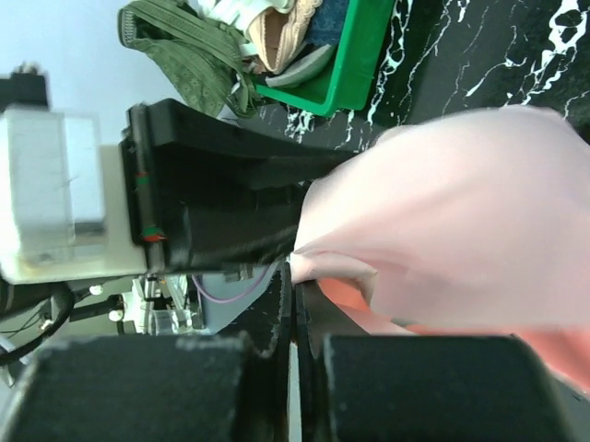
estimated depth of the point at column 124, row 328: 1420mm
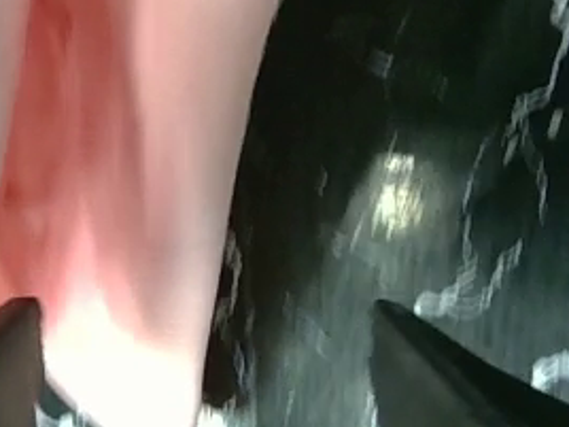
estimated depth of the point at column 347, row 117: 160mm
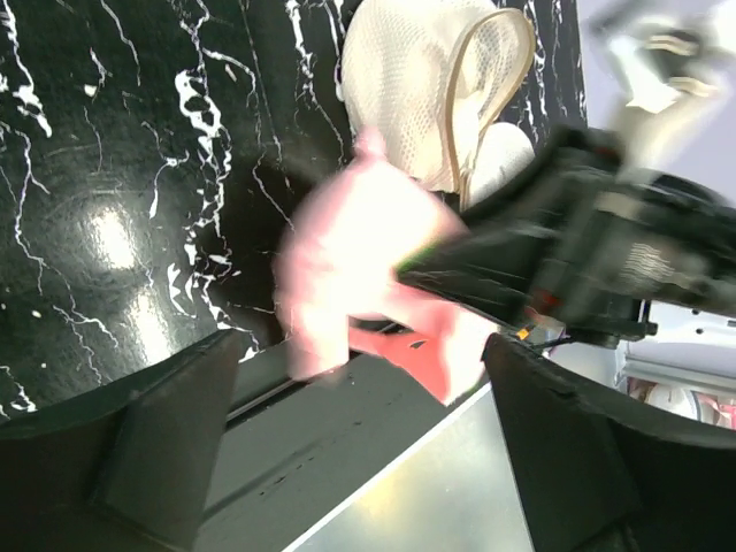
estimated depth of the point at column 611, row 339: 453mm
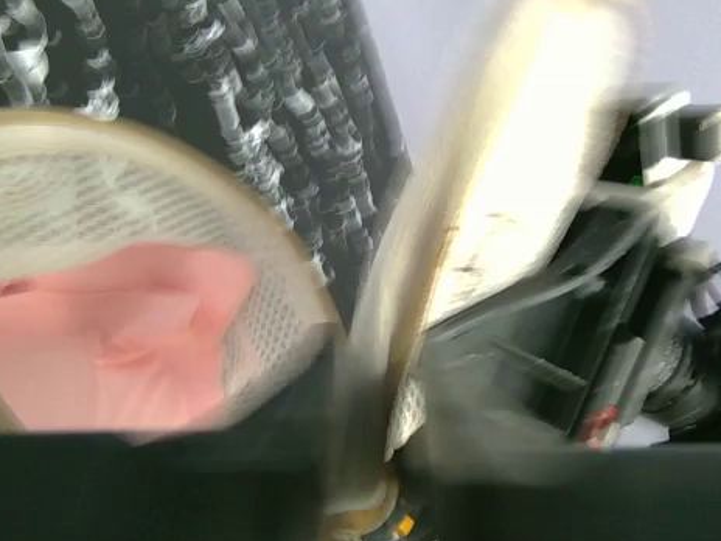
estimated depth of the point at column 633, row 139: 266mm
